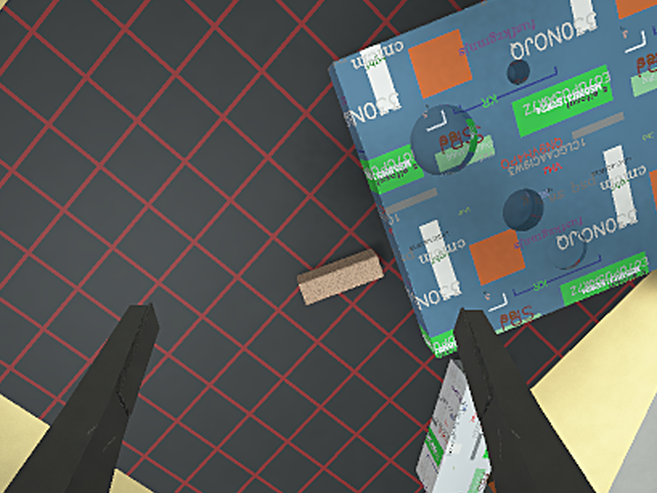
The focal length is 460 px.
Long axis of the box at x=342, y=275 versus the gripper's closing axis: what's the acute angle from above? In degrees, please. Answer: About 21 deg
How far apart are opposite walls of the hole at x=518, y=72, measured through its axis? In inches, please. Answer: About 0.5 inches
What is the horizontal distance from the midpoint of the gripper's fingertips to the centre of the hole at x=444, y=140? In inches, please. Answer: About 4.0 inches
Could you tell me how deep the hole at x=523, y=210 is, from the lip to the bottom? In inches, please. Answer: About 0.5 inches
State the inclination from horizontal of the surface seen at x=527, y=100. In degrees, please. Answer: About 0 deg
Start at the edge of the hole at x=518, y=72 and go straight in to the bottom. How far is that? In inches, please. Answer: About 0.6 inches
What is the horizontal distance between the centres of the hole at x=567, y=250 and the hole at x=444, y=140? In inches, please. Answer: About 4.1 inches
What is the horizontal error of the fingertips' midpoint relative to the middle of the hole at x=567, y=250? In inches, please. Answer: About 6.8 inches
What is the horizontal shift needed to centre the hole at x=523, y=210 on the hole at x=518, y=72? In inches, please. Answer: About 3.1 inches
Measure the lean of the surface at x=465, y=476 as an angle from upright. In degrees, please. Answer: About 90 deg
